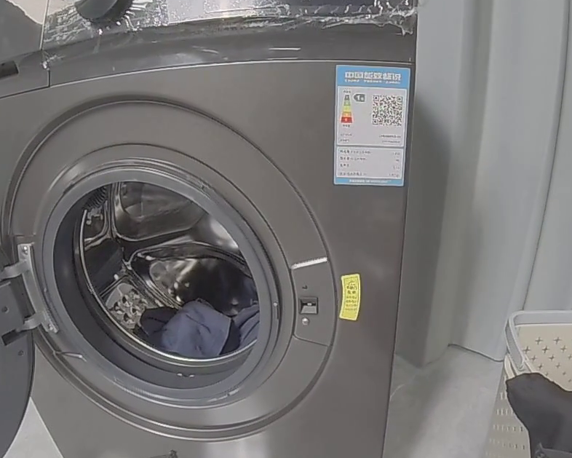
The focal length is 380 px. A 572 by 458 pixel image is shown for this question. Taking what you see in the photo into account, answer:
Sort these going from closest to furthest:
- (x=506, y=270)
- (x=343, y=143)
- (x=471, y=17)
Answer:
(x=343, y=143) → (x=471, y=17) → (x=506, y=270)

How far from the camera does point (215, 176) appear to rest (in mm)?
389

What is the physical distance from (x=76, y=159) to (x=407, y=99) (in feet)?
1.186

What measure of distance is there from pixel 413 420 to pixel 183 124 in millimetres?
787

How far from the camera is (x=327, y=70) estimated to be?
1.073 feet

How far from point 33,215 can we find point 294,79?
368mm

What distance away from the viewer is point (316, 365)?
1.423ft

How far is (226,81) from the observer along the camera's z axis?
34.6 centimetres

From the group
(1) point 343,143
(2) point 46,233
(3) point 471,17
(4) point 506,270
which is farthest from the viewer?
(4) point 506,270

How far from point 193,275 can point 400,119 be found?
0.620m

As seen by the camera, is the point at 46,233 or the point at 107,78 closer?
the point at 107,78

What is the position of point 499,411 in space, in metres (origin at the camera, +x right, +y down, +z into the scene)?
(0.371, 0.321, 0.550)

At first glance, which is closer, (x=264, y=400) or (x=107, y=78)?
(x=107, y=78)

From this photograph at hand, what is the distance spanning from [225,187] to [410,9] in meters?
0.243

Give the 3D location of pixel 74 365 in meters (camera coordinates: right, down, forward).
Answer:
(-0.325, 0.197, 0.519)

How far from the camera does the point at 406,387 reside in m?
0.887

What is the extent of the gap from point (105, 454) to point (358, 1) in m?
0.744

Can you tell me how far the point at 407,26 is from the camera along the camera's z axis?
29.7 centimetres

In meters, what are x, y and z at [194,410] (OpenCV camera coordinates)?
(-0.134, 0.249, 0.493)

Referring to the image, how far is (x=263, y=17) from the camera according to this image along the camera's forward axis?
313mm

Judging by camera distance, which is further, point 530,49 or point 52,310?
point 530,49

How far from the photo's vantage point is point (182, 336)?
0.620 metres

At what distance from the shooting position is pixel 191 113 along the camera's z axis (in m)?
0.368
